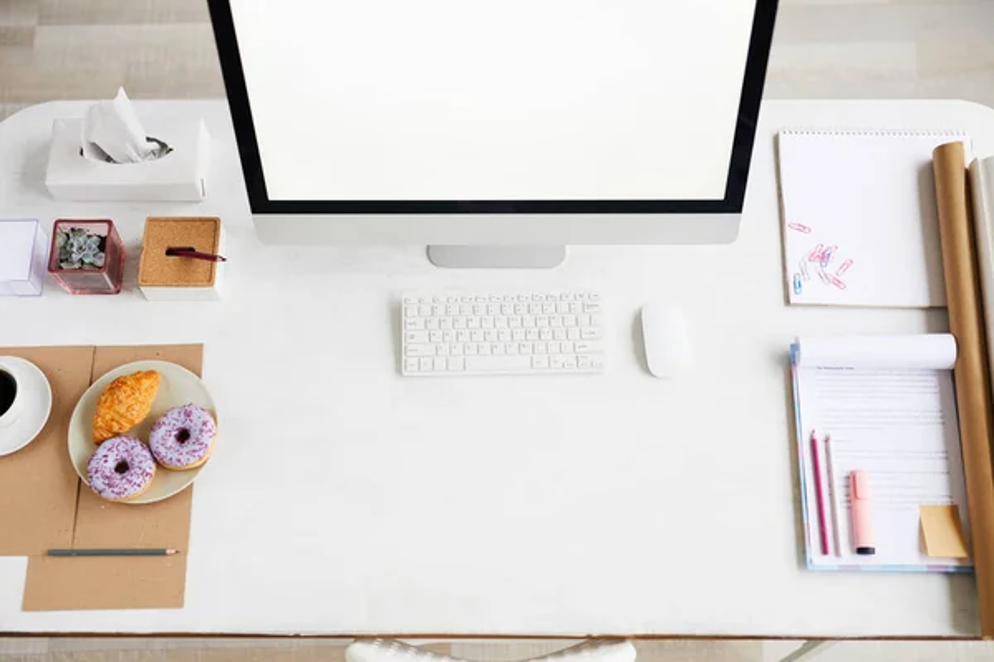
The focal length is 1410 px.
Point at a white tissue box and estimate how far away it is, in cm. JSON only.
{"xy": [130, 176], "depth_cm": 202.0}
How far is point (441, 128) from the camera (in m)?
1.767
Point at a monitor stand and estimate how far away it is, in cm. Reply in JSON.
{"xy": [496, 257], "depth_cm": 200.2}
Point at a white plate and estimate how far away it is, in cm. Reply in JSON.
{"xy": [164, 401], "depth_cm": 192.1}
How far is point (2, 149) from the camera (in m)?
2.087
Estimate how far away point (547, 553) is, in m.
1.867
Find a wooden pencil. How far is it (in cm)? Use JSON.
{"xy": [111, 551], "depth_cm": 184.7}
